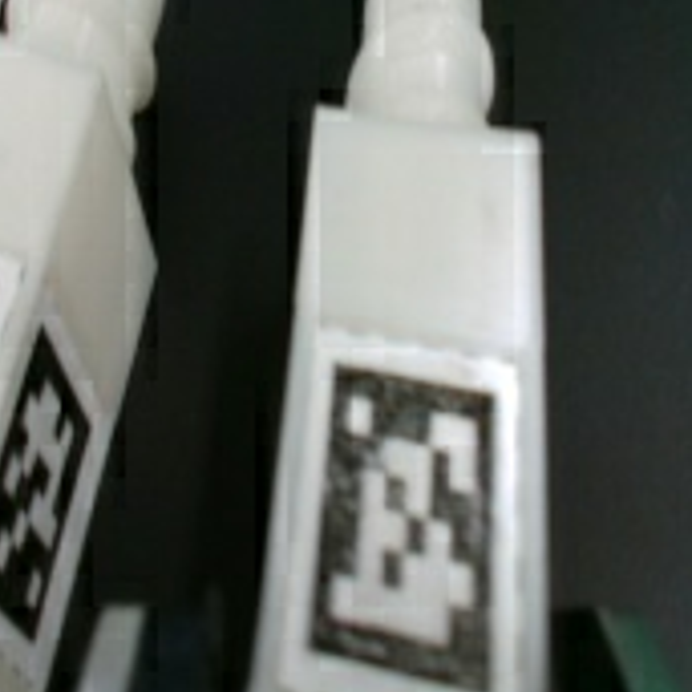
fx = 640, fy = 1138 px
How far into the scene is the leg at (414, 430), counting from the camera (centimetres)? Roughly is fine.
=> I'd say 8 centimetres.
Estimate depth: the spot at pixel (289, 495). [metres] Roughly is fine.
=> Depth: 0.07 metres.
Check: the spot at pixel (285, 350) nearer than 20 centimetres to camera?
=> Yes.
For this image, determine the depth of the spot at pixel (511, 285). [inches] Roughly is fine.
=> That's 3 inches.
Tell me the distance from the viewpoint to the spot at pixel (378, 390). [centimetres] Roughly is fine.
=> The depth is 8 centimetres.
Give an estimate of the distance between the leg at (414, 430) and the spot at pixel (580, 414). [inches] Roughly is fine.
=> Somewhere around 2 inches.
